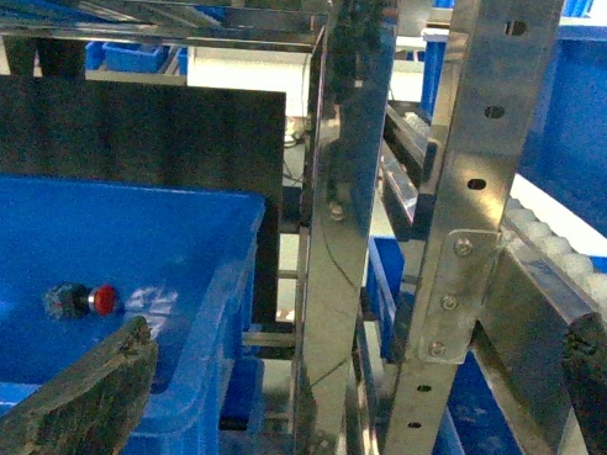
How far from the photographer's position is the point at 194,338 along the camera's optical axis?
12.32 inches

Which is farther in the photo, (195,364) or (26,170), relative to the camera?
(26,170)

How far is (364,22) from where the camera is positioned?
25.1 centimetres

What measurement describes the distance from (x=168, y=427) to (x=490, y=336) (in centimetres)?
23.4

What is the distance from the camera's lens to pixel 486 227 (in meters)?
0.35

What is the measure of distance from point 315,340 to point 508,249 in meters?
0.15

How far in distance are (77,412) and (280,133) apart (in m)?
0.49

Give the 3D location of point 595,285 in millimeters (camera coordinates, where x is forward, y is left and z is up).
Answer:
(367, -218, -43)

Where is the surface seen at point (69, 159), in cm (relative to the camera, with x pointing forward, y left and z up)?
(57.1, 26.7, 7.8)

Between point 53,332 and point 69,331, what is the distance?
0.02m

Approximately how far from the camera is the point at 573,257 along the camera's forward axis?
41.0 centimetres

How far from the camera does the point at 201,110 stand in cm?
54.5

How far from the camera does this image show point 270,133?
0.55 meters

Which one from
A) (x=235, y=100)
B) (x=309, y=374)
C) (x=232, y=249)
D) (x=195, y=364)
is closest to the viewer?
(x=195, y=364)

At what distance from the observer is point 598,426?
0.286 ft

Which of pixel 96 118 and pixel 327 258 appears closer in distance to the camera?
pixel 327 258

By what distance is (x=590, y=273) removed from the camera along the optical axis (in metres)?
0.38
